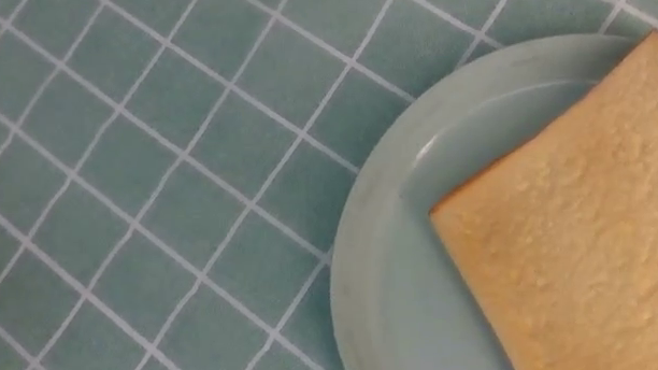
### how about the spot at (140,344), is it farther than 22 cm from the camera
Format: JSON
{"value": true}

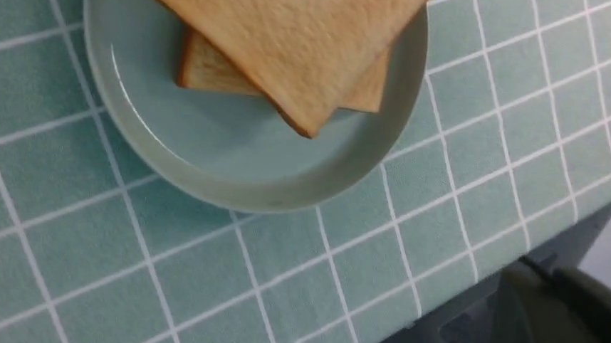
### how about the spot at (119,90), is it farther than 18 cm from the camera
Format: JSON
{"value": true}

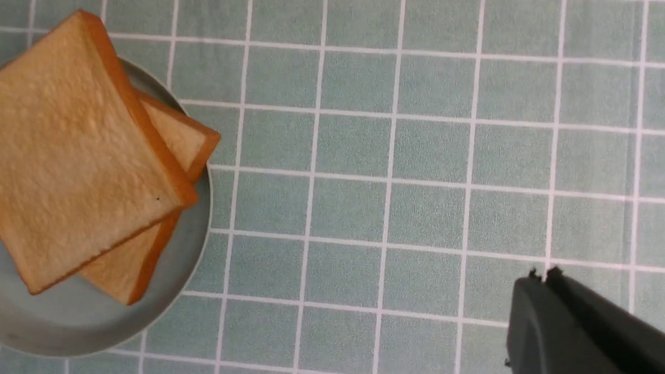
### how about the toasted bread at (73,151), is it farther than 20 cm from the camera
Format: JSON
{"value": true}

